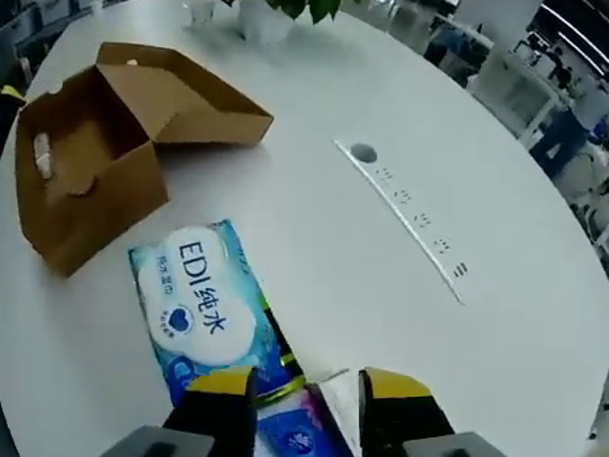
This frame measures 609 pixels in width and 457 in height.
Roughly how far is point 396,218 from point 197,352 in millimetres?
281

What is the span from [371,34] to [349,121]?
0.641 meters

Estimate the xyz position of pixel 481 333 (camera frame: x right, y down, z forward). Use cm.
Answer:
(22.2, 12.9, 27.9)

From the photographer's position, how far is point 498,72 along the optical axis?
1.097 meters

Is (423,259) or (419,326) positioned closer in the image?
(419,326)

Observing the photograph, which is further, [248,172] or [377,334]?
[248,172]

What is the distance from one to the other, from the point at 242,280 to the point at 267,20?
0.612 metres

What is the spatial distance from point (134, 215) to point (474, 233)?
453 mm

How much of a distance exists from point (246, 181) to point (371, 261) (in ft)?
0.573

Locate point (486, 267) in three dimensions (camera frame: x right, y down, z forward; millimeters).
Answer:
(262, 54, 334)

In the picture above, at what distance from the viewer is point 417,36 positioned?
3336mm

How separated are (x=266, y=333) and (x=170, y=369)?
0.077m

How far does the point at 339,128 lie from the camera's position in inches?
16.50

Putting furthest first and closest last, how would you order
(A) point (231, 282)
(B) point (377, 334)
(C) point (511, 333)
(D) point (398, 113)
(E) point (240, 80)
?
(D) point (398, 113) > (E) point (240, 80) > (C) point (511, 333) > (B) point (377, 334) > (A) point (231, 282)

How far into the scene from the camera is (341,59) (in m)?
0.584

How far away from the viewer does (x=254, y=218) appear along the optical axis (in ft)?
0.995

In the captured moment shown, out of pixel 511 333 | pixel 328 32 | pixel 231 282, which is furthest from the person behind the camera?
pixel 328 32

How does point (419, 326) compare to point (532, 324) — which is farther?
point (532, 324)

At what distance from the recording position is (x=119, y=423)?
0.532ft

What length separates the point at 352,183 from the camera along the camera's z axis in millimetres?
359

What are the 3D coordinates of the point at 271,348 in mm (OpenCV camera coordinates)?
(-25, 91, 196)

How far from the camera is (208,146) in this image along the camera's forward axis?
0.349m

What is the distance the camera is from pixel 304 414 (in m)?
0.163
